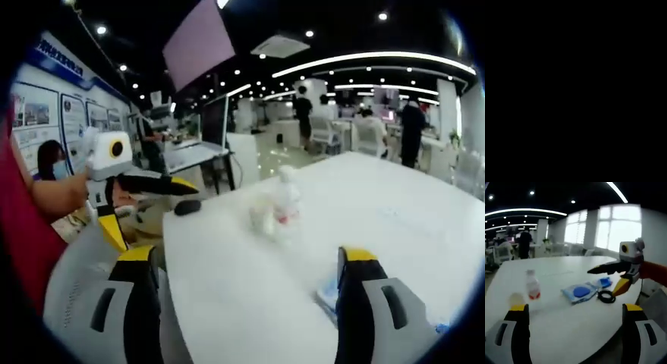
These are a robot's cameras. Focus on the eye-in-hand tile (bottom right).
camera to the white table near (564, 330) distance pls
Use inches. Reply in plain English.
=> Relative to the camera, the white table near (564, 330) sits at a depth of 8.9 in.
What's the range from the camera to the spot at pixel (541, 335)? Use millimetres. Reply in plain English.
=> Looking through the camera, the spot at pixel (541, 335) is about 188 mm away.
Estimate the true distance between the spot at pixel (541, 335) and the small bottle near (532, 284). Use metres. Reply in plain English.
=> A string stretched from the spot at pixel (541, 335) to the small bottle near (532, 284) would measure 0.178 m.
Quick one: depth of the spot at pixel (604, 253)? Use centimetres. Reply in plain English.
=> Looking through the camera, the spot at pixel (604, 253) is about 276.3 cm away.
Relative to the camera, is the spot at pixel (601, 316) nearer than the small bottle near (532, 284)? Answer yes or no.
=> No.
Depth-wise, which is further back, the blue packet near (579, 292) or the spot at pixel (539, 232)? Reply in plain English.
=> As for the blue packet near (579, 292) and the spot at pixel (539, 232), the farther away is the spot at pixel (539, 232).
